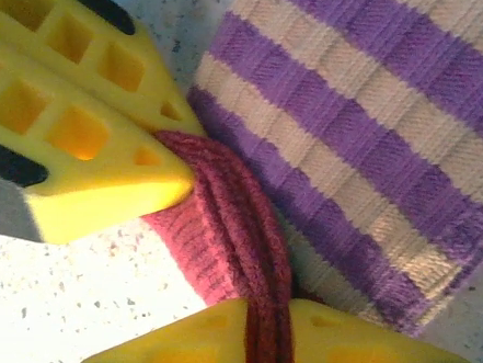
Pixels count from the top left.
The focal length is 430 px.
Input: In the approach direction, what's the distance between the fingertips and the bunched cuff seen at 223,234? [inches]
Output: The bunched cuff seen at 223,234: 0.4 in.
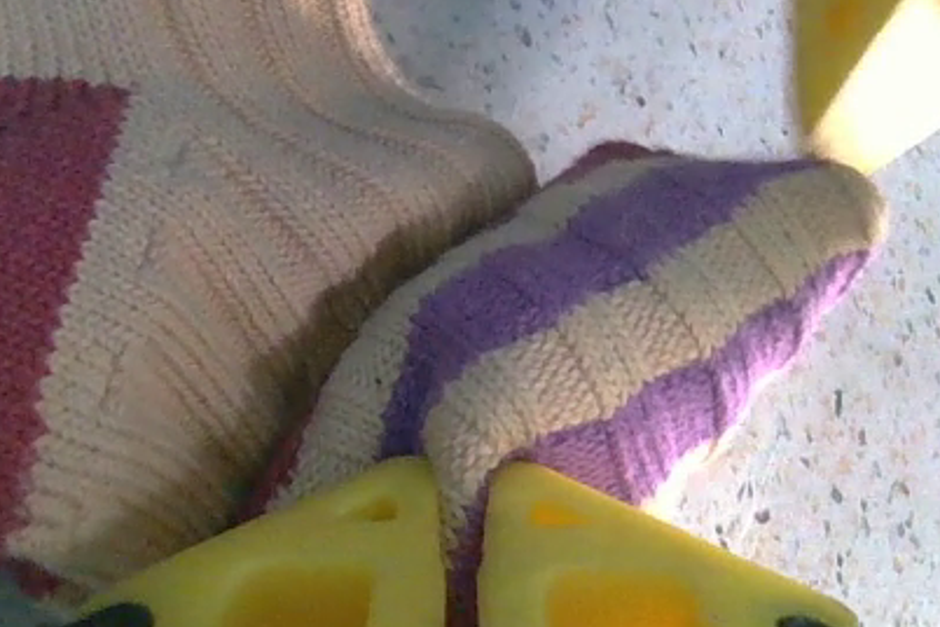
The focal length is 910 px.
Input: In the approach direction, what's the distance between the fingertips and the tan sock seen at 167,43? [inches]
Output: The tan sock seen at 167,43: 1.5 in.
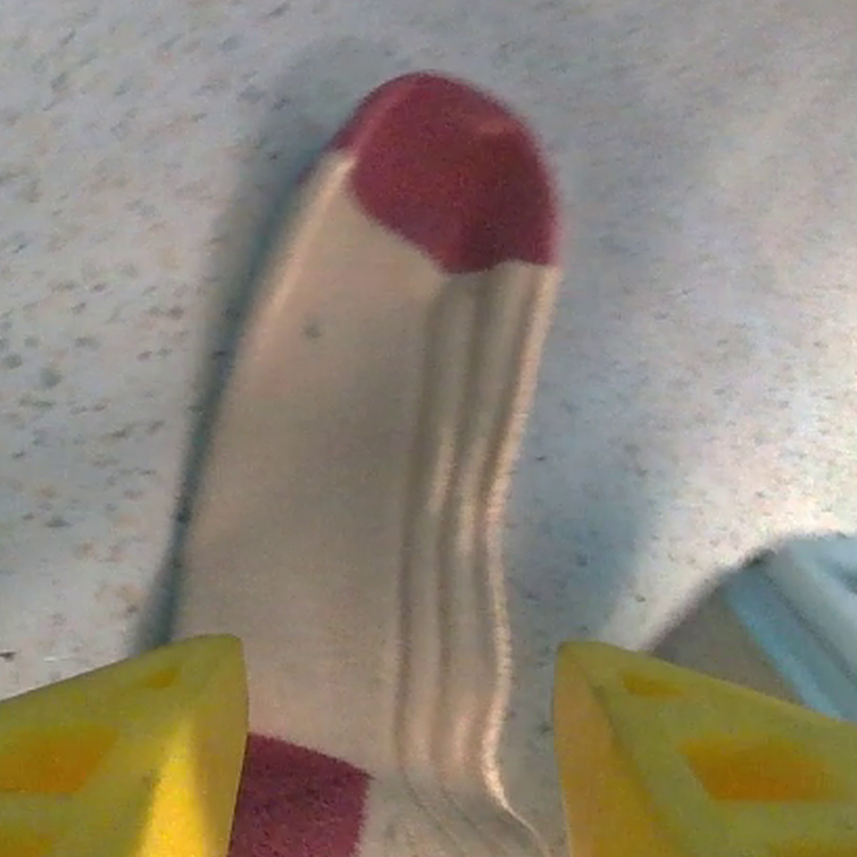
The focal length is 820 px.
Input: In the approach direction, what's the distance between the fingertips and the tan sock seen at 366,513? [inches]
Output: The tan sock seen at 366,513: 3.2 in.
